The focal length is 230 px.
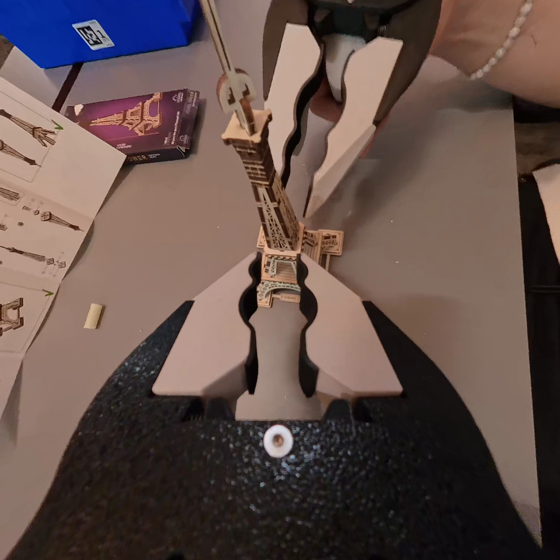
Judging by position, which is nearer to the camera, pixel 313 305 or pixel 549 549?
pixel 313 305

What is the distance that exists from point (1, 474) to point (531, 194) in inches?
24.91

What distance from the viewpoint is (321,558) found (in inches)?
1.44

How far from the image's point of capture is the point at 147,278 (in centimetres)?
25.3

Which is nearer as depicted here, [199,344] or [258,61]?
[199,344]

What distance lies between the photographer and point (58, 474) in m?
0.05

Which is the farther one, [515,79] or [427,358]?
[515,79]

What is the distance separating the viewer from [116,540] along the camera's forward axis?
0.04 m

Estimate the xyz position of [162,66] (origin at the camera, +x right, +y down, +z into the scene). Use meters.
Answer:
(-0.172, -0.310, 0.342)

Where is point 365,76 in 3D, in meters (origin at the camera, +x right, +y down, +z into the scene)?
(0.048, -0.114, 0.131)

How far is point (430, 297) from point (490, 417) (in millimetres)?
96

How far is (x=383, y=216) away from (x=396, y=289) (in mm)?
73

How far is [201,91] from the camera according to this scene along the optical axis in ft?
1.03

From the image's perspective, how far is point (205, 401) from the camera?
63mm

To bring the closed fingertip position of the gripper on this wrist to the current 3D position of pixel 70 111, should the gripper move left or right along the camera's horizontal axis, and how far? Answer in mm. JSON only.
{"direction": "left", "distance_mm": 286}

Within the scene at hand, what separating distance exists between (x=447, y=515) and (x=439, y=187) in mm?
259

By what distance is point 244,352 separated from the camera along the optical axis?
2.91 inches

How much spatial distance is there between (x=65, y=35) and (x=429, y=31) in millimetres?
495

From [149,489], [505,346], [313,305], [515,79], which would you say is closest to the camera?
[149,489]

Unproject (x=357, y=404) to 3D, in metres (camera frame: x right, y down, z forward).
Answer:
(0.021, 0.033, 0.063)

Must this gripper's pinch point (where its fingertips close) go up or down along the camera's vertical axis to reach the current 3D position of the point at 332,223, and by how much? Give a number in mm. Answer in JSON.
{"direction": "up", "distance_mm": 42}

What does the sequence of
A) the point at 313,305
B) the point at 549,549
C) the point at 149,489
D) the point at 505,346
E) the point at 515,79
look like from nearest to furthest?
the point at 149,489
the point at 313,305
the point at 505,346
the point at 515,79
the point at 549,549

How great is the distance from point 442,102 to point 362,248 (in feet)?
0.61

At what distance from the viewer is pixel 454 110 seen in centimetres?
24.6

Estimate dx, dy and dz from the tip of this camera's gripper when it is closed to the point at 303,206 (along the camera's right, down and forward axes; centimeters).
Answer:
(2.5, -6.2, 9.3)

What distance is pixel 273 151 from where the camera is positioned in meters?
0.15

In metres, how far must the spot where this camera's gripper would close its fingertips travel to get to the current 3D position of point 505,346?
0.19
